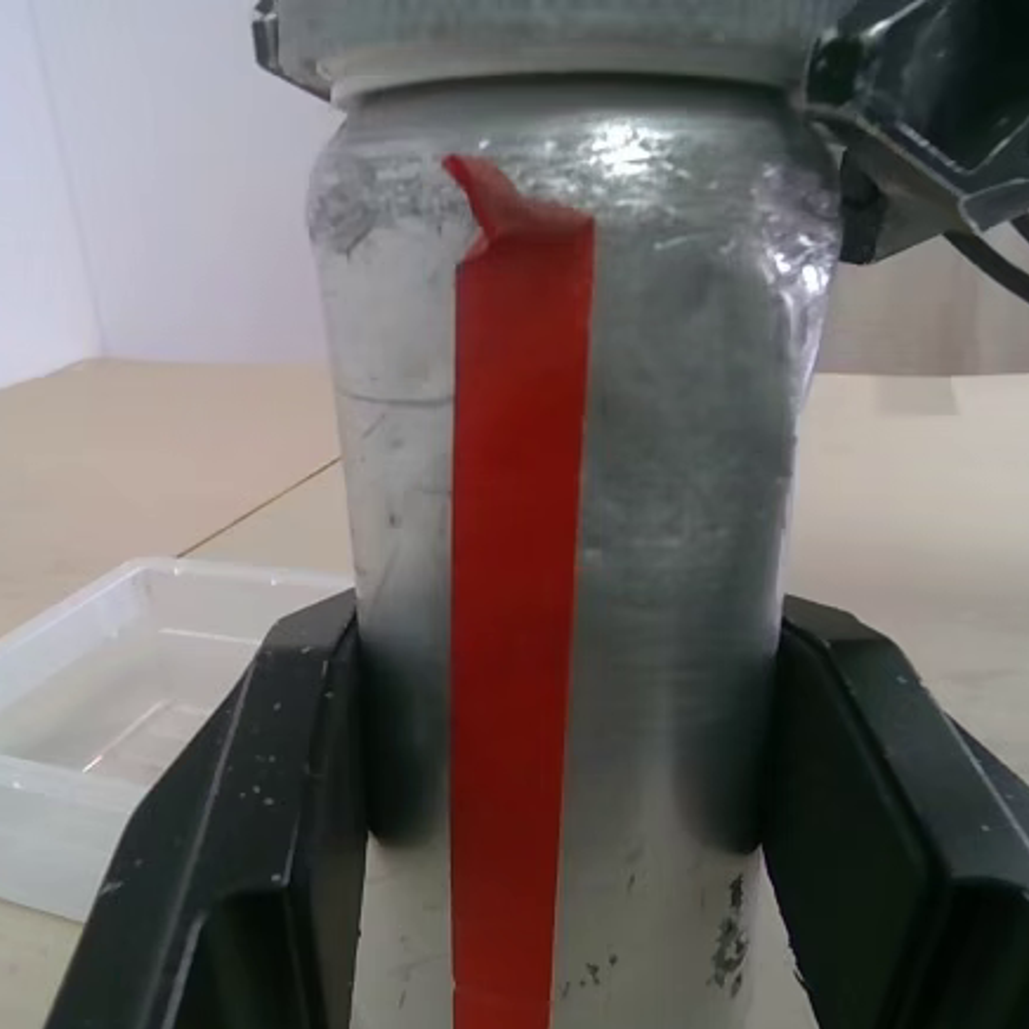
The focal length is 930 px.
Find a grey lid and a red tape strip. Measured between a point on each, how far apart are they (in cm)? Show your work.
Grey lid: at (343, 48), depth ≈ 6.5 cm
Red tape strip: at (532, 265), depth ≈ 6.3 cm
Offset across the image ≈ 2.1 cm
Depth offset = 6.5 - 6.3 = 0.2 cm
Straight-line distance = √(offset across the image² + depth offset²) = √(2.1² + 0.2²) = 2.1 cm
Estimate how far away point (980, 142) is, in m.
0.068
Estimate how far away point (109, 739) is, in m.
0.273
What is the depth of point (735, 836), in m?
0.085
